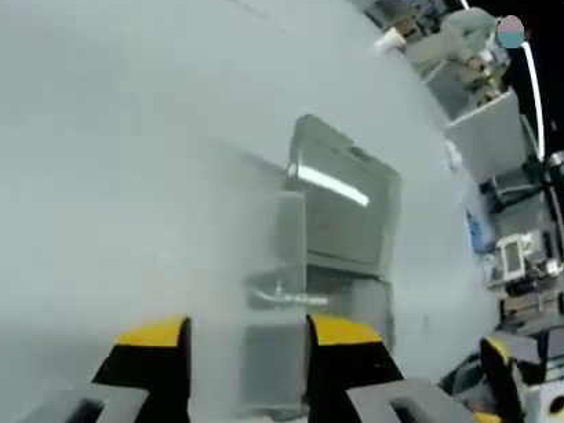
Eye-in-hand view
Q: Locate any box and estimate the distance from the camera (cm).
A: (x=320, y=244), 25.3 cm
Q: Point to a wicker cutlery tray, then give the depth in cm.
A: not in view
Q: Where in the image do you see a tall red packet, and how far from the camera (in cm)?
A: not in the image
